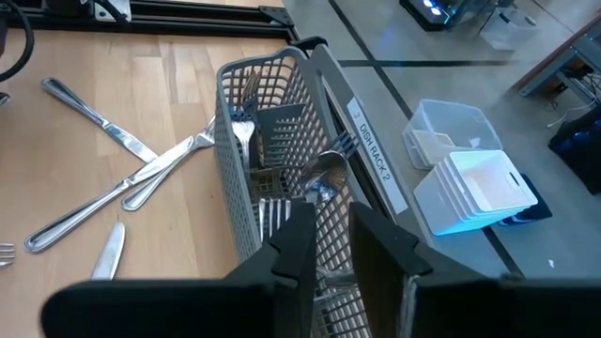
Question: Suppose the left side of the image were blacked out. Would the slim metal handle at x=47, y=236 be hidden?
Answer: yes

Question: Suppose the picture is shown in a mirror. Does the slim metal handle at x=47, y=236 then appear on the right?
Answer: yes

